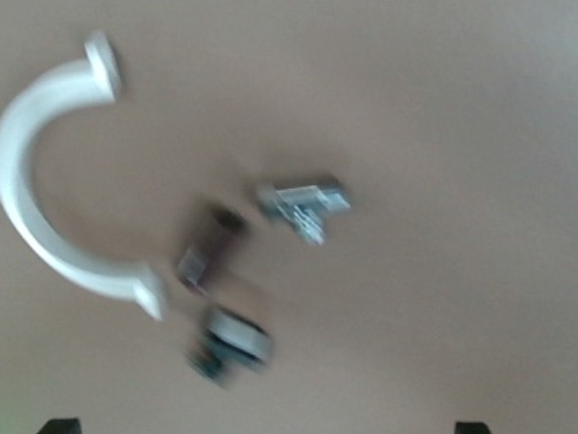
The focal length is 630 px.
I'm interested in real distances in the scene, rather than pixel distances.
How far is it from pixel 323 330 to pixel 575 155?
0.769 ft

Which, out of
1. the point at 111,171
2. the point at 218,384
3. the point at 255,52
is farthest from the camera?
the point at 218,384

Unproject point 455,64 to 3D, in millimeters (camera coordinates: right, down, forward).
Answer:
(109, -100, 410)

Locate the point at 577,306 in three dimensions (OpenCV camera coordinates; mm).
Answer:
(231, 72, 496)

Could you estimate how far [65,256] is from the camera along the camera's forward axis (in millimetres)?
476

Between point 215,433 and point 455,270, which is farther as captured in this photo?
point 215,433

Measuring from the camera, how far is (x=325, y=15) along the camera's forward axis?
0.398m

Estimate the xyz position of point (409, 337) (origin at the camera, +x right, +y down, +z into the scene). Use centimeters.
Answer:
(10.0, 9.9, 51.5)

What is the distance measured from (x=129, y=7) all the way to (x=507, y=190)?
0.943ft

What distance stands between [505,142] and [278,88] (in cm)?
16.2

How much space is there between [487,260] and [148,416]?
32.7cm

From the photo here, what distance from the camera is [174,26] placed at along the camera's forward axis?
40.5cm

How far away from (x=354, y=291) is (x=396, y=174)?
0.343ft

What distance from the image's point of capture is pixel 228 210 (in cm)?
46.5

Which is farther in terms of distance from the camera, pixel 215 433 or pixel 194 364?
pixel 215 433

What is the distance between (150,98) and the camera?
0.428 m

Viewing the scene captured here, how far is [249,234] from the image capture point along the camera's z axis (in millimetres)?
474

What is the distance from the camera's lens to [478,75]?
41.2cm

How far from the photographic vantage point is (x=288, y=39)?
40.6 centimetres

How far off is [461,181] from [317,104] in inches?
4.66

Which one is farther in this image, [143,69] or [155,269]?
[155,269]

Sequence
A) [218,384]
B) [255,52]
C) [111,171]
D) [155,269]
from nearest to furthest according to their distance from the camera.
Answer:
[255,52] < [111,171] < [155,269] < [218,384]

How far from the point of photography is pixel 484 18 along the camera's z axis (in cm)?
39.5
